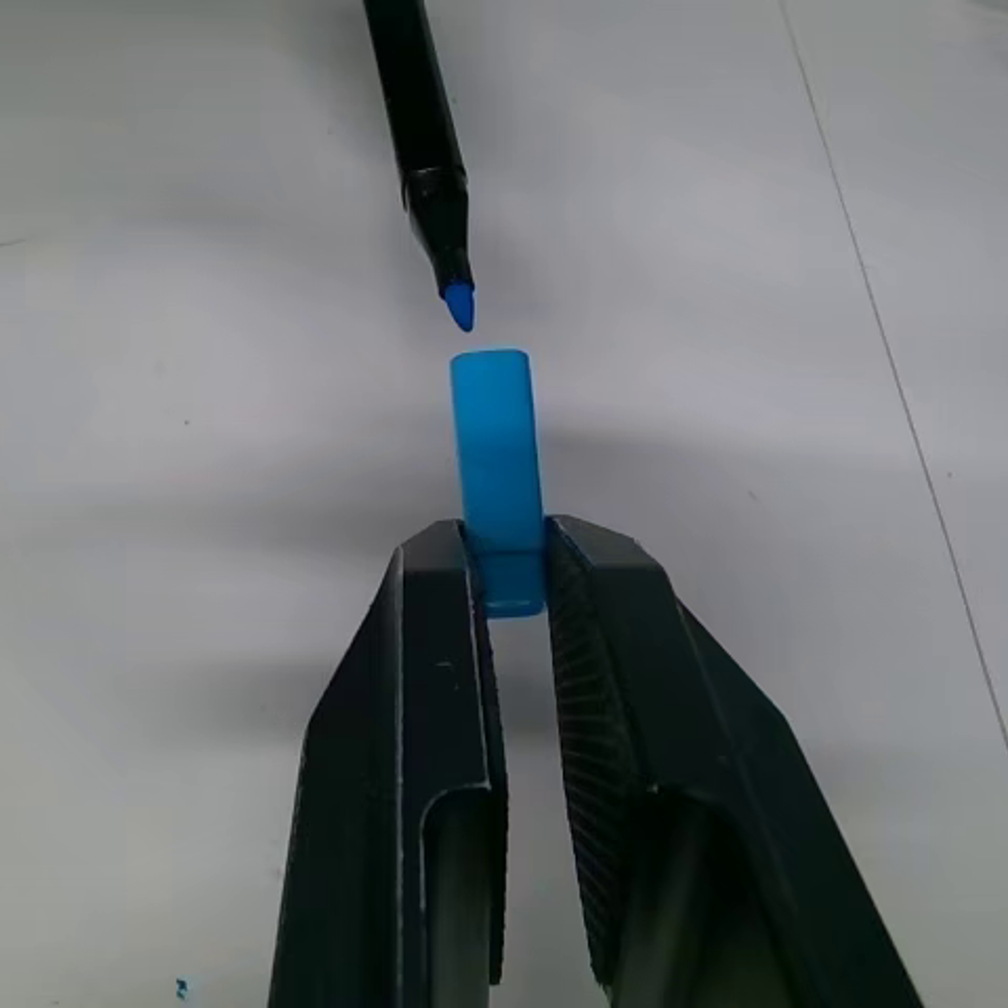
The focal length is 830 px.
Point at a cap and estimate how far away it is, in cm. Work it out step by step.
Location: (496, 477)
Edges: (487, 349), (513, 617)
Span in pixels = sqrt((513 - 487)^2 + (617 - 349)^2) = 269 px
Real span ≈ 3.2 cm
Depth = focal length * real span / span in pixels = 830 * 3.2 / 269 = 9.9 cm
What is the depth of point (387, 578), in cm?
8.2
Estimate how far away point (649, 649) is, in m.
0.07
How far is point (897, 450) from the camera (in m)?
0.25
